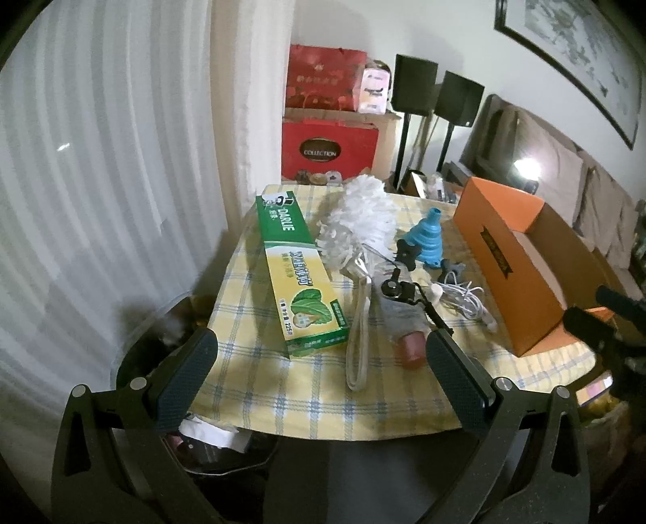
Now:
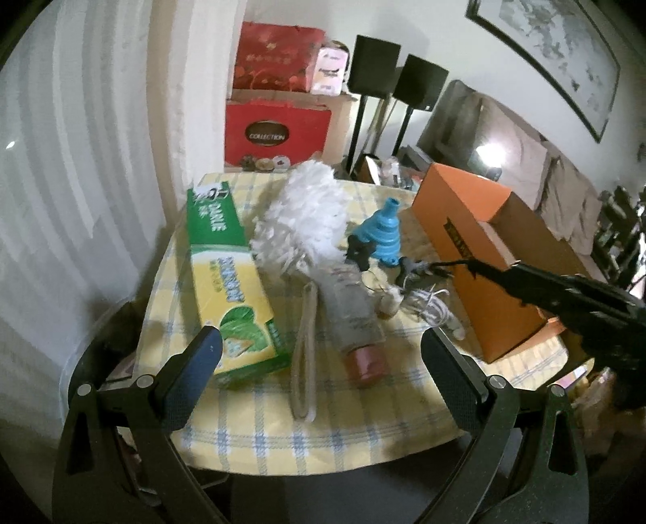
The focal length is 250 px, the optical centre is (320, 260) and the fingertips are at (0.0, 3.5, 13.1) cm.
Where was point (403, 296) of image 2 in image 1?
[443, 291]
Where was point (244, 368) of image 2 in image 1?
[310, 337]
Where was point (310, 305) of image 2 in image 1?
[365, 295]
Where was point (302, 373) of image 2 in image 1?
[356, 351]
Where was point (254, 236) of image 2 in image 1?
[319, 236]
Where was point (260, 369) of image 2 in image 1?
[323, 340]
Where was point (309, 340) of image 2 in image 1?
[363, 324]
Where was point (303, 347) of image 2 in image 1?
[358, 329]
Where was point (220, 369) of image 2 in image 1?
[290, 337]
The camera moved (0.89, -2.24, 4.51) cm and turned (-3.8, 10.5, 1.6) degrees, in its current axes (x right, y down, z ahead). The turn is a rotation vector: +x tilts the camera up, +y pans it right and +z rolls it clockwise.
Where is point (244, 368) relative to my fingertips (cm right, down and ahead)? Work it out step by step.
In image 1: (310, 337)
Lens distortion: too large to triangulate
Depth ≈ 15.2 cm
Right of the camera ≈ -5.2 cm
Down from the camera ≈ 7.3 cm
Offset = (right, down, depth) - fingertips = (-5.2, 7.3, 15.2) - (0.0, 3.5, 13.1) = (-5.2, 3.8, 2.1) cm
Between the fingers? no
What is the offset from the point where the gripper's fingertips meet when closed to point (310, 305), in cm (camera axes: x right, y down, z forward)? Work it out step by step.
In image 1: (365, 295)
Lens distortion: small
With the camera's turn undone = (365, 295) rotated by (3.8, -10.5, -1.6) degrees = (319, 277)
Shift in y = 277 - 305 = -28 px
Pixels from centre = 277 - 260 = 17 px
Depth = (focal length * move down - pixels from centre * move ahead) / shift = (250 * (-2.24) - 17 * 4.51) / (-28) = (-560 - 76.67) / (-28) = -636.67 / (-28) = 22.7 cm
Right of the camera = (x - centre x) * depth / focal length = (310 - 320) * 22.7 / 250 = -0.9 cm
Down from the camera = (y - centre y) * depth / focal length = (305 - 260) * 22.7 / 250 = 4.1 cm
Offset = (right, down, depth) - fingertips = (-0.9, 4.1, 22.7) - (0.0, 3.5, 13.1) = (-0.9, 0.6, 9.6) cm
Between the fingers? no
